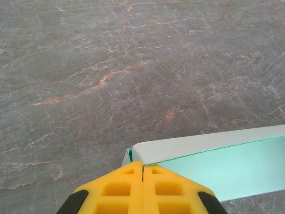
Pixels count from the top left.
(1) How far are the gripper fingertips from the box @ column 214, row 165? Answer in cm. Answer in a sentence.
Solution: The gap from the gripper tips to the box @ column 214, row 165 is around 5 cm.
